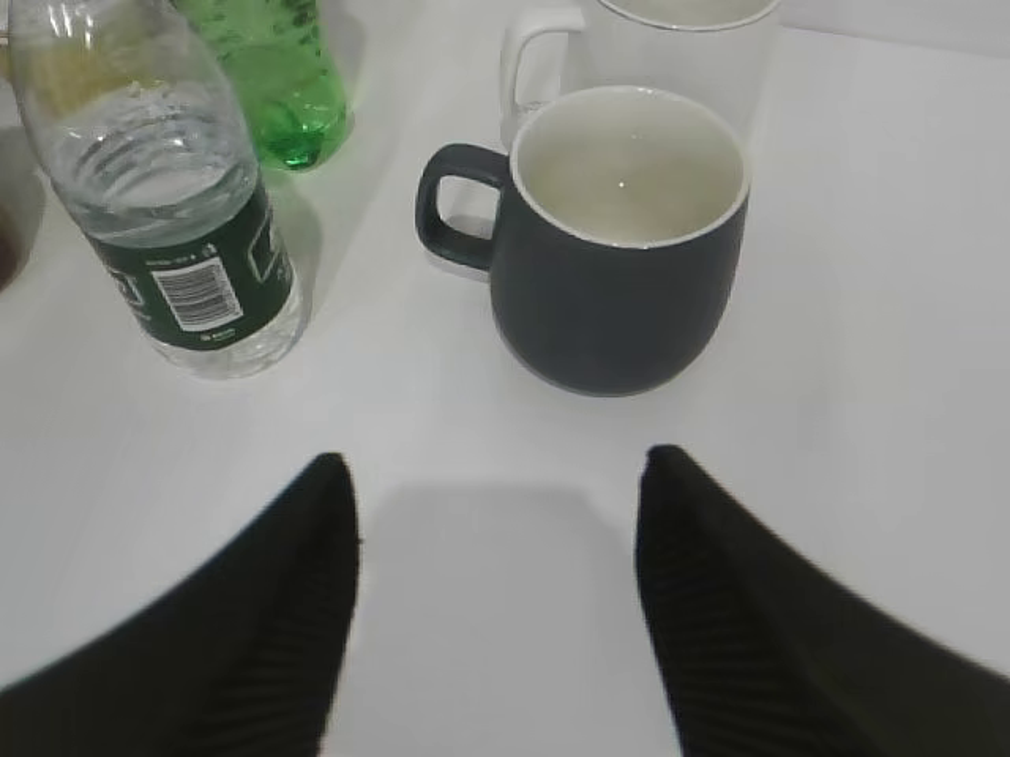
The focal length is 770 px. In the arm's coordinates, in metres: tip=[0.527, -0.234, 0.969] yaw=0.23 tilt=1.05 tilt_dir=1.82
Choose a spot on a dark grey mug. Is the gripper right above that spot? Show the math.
Dark grey mug: pixel (611, 251)
Going straight down, the gripper lands at: (513, 697)
Error right in the image ~ 0.032 m
Error up in the image ~ 0.101 m
Image right, in the arm's axes = (cos(yaw), sin(yaw)) = (cos(0.23), sin(0.23)) = (0.974, 0.228)
Image up, in the arm's axes = (-sin(yaw), cos(yaw)) = (-0.228, 0.974)
Move = error right * image right + error up * image up = 0.032 * (0.974, 0.228) + 0.101 * (-0.228, 0.974) = (0.008, 0.106) m
New position = tip + move = (0.527, -0.234) + (0.008, 0.106) = (0.535, -0.128) m
Length of the move = sqrt(0.008**2 + 0.106**2) = 0.106 m
Lined up (within 0.02 m)? 0.106 >= 0.02, so no
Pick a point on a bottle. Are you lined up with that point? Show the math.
Bottle: pixel (131, 117)
Going straight down, the gripper lands at: (513, 697)
Error right in the image ~ -0.094 m
Error up in the image ~ 0.119 m
Image right, in the arm's axes = (cos(yaw), sin(yaw)) = (cos(0.23), sin(0.23)) = (0.974, 0.228)
Image up, in the arm's axes = (-sin(yaw), cos(yaw)) = (-0.228, 0.974)
Move = error right * image right + error up * image up = -0.094 * (0.974, 0.228) + 0.119 * (-0.228, 0.974) = (-0.119, 0.094) m
New position = tip + move = (0.527, -0.234) + (-0.119, 0.094) = (0.408, -0.140) m
Length of the move = sqrt((-0.119)**2 + 0.094**2) = 0.152 m
Lined up (within 0.02 m)? 0.152 >= 0.02, so no
